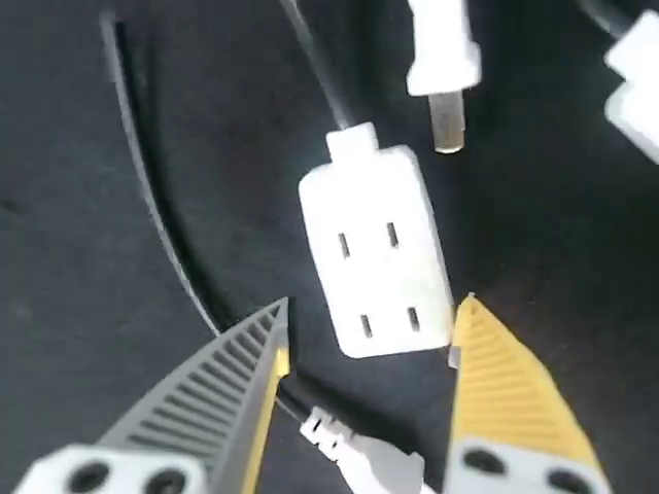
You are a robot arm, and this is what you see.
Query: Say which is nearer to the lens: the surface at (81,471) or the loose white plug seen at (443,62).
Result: the surface at (81,471)
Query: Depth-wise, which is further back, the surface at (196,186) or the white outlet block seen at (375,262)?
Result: the surface at (196,186)
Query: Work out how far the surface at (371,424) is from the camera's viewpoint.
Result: 15.0 cm
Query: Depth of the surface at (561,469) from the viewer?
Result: 7.2 cm
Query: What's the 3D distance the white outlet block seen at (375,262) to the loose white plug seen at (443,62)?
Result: 4.6 cm
